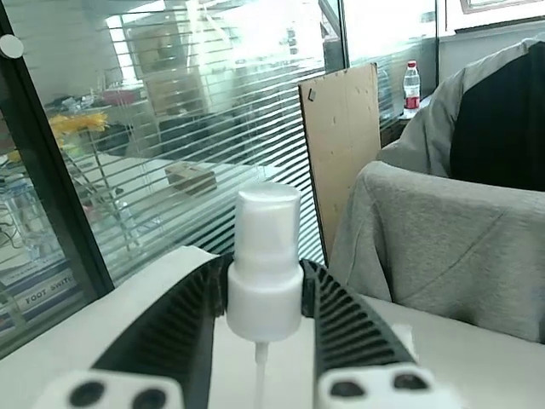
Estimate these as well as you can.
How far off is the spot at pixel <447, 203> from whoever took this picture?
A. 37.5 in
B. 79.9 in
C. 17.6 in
C
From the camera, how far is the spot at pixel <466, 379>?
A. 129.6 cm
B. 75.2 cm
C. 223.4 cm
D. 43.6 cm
D
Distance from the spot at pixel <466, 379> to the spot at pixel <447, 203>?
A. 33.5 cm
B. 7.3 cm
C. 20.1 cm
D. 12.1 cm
C
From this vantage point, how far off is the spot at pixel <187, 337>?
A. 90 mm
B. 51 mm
A
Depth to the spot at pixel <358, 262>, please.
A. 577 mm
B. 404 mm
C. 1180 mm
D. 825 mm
A
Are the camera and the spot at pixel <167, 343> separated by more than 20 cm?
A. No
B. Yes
A
